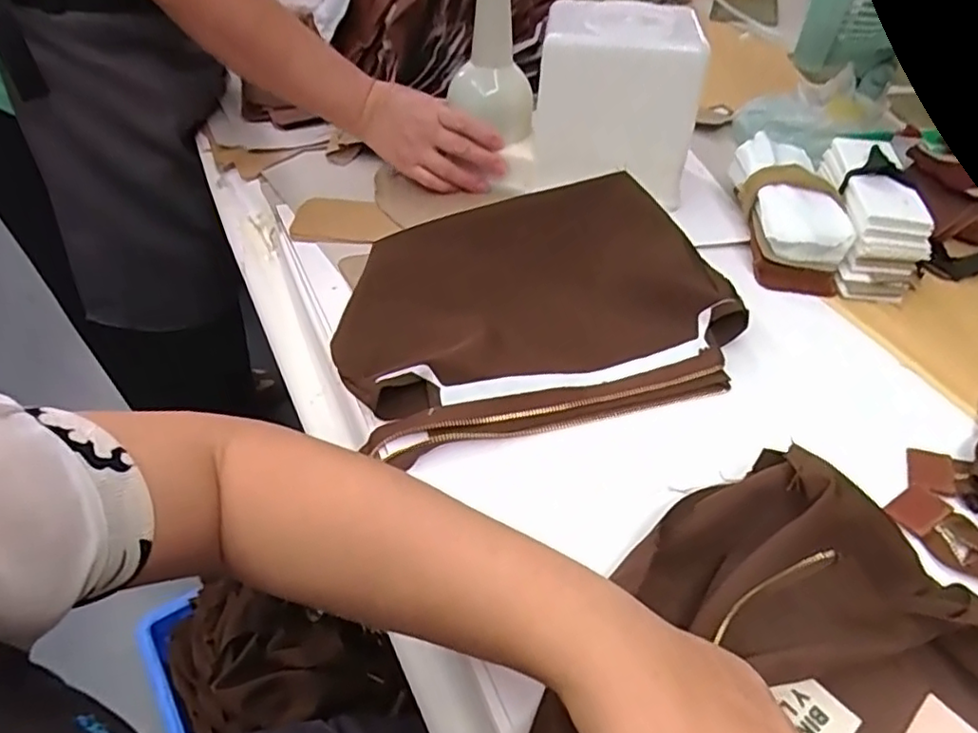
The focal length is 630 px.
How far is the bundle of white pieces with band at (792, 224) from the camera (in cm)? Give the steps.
Edges: (763, 131), (800, 293)
Real span ≈ 15.8 cm
Span in pixels = sqrt((800 - 763)^2 + (293 - 131)^2) = 166 px
Distance = focal length * real span / span in pixels = 630 * 15.8 / 166 = 60.0 cm
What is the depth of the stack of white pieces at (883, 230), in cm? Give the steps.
Edges: (868, 140), (892, 302)
Real span ≈ 15.6 cm
Span in pixels = sqrt((892 - 868)^2 + (302 - 140)^2) = 164 px
Distance = focal length * real span / span in pixels = 630 * 15.6 / 164 = 59.9 cm
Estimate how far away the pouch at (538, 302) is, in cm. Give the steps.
Edges: (339, 377), (729, 281)
Real span ≈ 31.7 cm
Span in pixels = sqrt((729 - 339)^2 + (377 - 281)^2) = 402 px
Distance = focal length * real span / span in pixels = 630 * 31.7 / 402 = 49.7 cm
